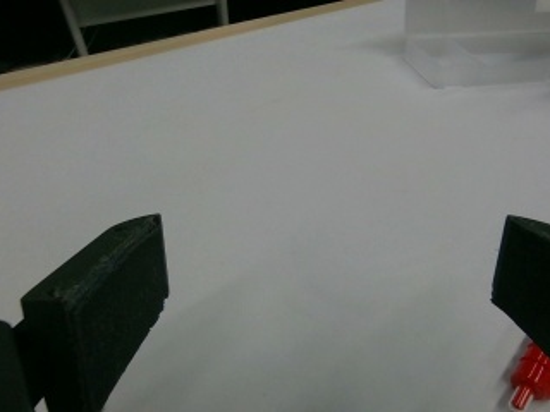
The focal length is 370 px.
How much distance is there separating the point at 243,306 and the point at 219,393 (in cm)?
3.8

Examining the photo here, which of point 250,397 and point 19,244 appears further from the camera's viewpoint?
point 19,244

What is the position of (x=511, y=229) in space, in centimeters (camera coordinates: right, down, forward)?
(5.7, 0.6, 8.6)

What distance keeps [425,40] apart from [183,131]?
0.28 m

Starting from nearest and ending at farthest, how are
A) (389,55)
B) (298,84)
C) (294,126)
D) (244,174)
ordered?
(244,174) → (294,126) → (298,84) → (389,55)

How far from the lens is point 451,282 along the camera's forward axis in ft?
0.57

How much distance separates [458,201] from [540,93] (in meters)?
0.19

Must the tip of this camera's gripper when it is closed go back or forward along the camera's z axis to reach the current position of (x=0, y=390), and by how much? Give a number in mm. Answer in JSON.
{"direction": "back", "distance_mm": 63}

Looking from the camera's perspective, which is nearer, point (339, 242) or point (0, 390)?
point (0, 390)

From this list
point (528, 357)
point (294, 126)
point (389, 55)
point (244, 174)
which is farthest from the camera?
point (389, 55)

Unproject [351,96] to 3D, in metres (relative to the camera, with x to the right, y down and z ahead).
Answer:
(0.065, -0.093, 0.313)

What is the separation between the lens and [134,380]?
0.15m

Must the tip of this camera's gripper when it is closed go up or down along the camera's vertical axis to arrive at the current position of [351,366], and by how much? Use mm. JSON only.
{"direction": "down", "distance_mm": 57}

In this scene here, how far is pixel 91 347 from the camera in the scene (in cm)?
6.4

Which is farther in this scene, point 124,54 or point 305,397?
point 124,54

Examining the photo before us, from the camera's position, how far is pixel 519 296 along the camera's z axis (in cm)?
8.4

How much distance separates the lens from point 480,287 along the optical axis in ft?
0.56

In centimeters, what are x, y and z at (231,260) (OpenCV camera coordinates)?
(-2.2, 2.7, 18.9)

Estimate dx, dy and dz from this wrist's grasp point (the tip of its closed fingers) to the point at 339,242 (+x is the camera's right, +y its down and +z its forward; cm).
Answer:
(1.8, 1.2, 8.3)

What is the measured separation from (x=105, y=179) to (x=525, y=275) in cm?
23.0

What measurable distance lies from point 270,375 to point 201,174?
0.14 meters

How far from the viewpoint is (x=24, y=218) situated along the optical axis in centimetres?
21.7

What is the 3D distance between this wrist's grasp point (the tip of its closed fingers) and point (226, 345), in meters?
0.08

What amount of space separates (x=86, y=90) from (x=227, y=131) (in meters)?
0.15

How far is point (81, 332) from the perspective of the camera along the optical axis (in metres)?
0.06

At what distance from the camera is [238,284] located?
0.586 ft

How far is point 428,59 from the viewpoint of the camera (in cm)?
33.3
